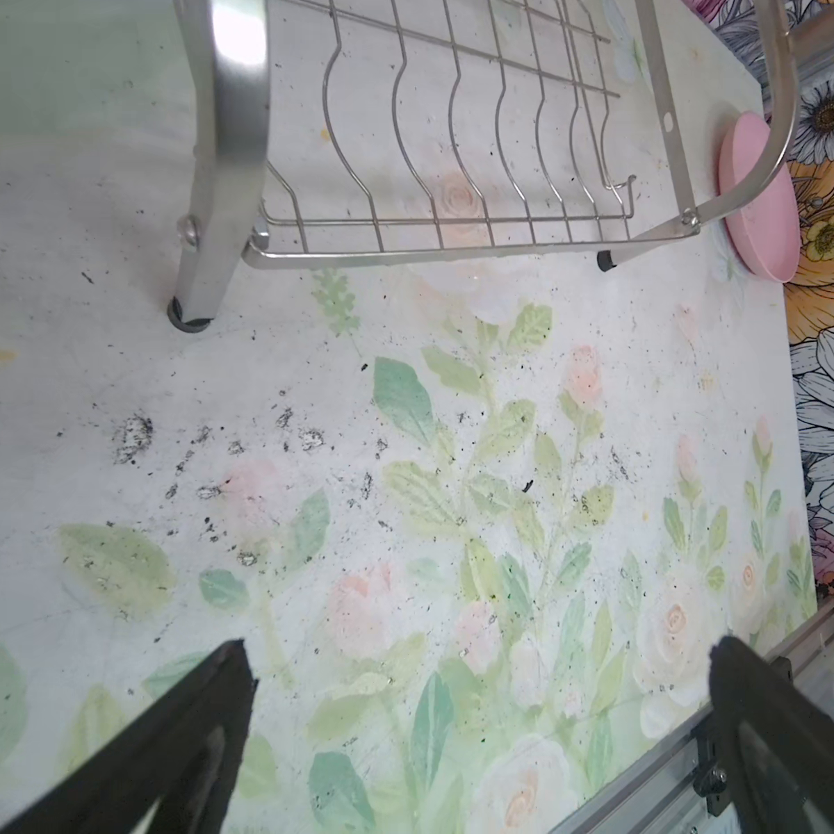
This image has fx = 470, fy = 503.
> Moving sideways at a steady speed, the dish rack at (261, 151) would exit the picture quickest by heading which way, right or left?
left
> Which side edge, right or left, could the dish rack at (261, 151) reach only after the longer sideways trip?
right
